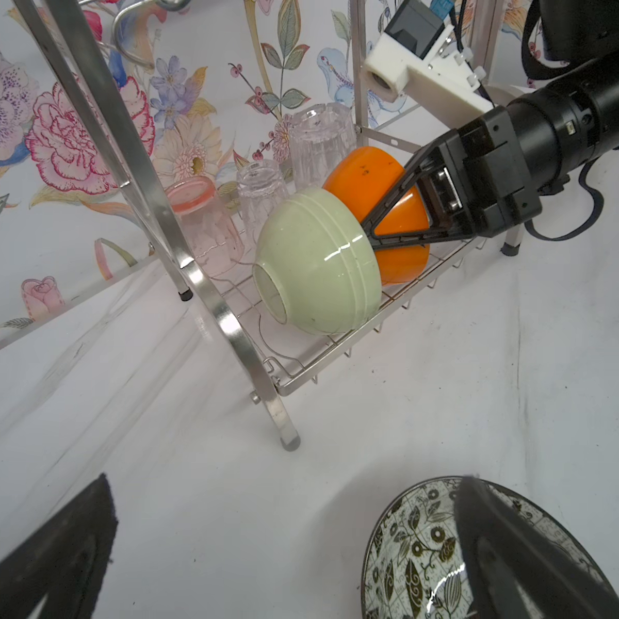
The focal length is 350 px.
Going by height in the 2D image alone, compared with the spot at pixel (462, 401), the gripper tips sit lower.
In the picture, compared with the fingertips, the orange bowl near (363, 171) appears higher.
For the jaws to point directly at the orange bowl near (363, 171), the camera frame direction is up.
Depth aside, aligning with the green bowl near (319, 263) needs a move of 0.025 m right and 0.007 m up.
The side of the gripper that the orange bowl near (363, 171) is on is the right.
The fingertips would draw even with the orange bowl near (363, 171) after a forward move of 0.218 m.
